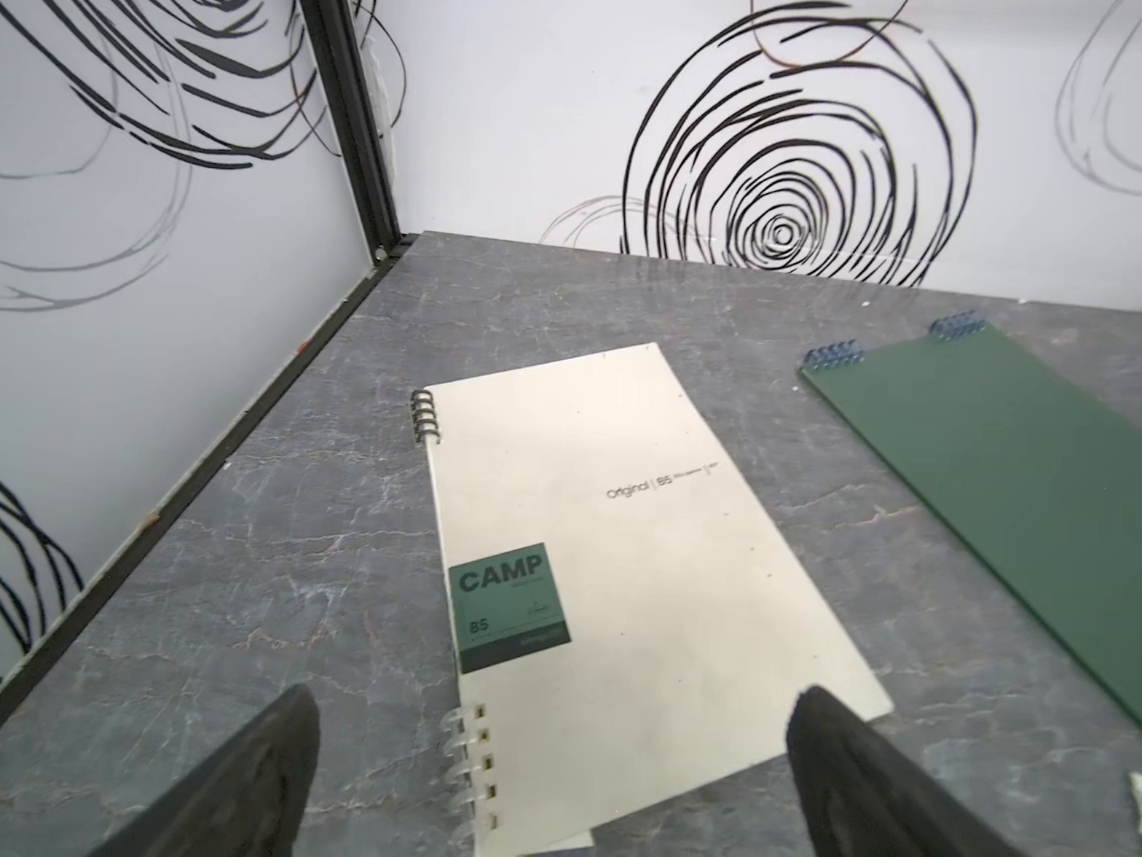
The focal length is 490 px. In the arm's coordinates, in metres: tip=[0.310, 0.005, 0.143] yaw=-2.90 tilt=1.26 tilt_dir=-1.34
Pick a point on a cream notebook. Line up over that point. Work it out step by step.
Cream notebook: pixel (647, 630)
Where the gripper would land: (554, 829)
Gap right in the picture ≈ 0.046 m
Gap up in the picture ≈ 0.073 m
Picture right, in the arm's axes = (cos(yaw), sin(yaw)) = (cos(-2.90), sin(-2.90)) = (-0.971, -0.239)
Picture up, in the arm's axes = (-sin(yaw), cos(yaw)) = (0.239, -0.971)
Move = gap right × picture right + gap up × picture up = 0.046 × (-0.971, -0.239) + 0.073 × (0.239, -0.971) = (-0.027, -0.082) m
Target = tip + move = (0.310, 0.005) + (-0.027, -0.082) = (0.283, -0.077) m
Distance to move = √((-0.027)² + (-0.082)²) = 0.086 m
Lined up to begin with (within 0.02 m)? 0.086 ≥ 0.02, so no
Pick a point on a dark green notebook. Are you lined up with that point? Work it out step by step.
Dark green notebook: pixel (1118, 539)
Where the gripper would land: (554, 829)
Gap right in the picture ≈ 0.326 m
Gap up in the picture ≈ 0.124 m
Picture right, in the arm's axes = (cos(yaw), sin(yaw)) = (cos(-2.90), sin(-2.90)) = (-0.971, -0.239)
Picture up, in the arm's axes = (-sin(yaw), cos(yaw)) = (0.239, -0.971)
Move = gap right × picture right + gap up × picture up = 0.326 × (-0.971, -0.239) + 0.124 × (0.239, -0.971) = (-0.287, -0.198) m
Target = tip + move = (0.310, 0.005) + (-0.287, -0.198) = (0.023, -0.193) m
Distance to move = √((-0.287)² + (-0.198)²) = 0.349 m
Lined up (within 0.02 m)? 0.349 ≥ 0.02, so no
